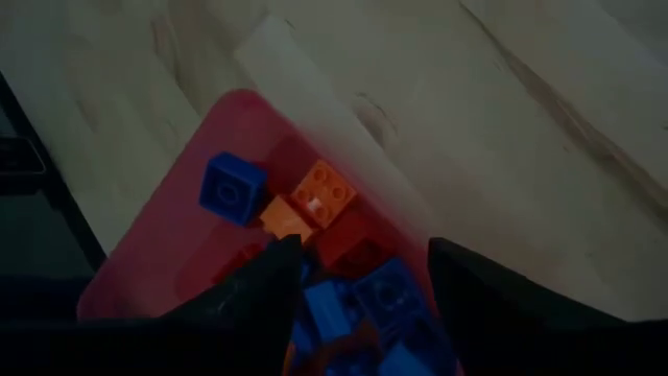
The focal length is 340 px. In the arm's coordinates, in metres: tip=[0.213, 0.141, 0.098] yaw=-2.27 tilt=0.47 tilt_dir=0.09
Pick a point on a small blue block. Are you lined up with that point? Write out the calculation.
Small blue block: at (233, 184)
Going straight down, the gripper lands at: (413, 214)
Offset right in the image ≈ -0.100 m
Offset up in the image ≈ 0.018 m
Image right, in the arm's axes = (cos(yaw), sin(yaw)) = (cos(-2.27), sin(-2.27)) = (-0.644, -0.765)
Image up, in the arm's axes = (-sin(yaw), cos(yaw)) = (0.765, -0.644)
Move = offset right × image right + offset up × image up = -0.100 × (-0.644, -0.765) + 0.018 × (0.765, -0.644) = (0.078, 0.065) m
Goal = tip + move = (0.213, 0.141) + (0.078, 0.065) = (0.291, 0.206) m
Length of the move = √(0.078² + 0.065²) = 0.102 m
Lined up (within 0.02 m)? 0.102 ≥ 0.02, so no
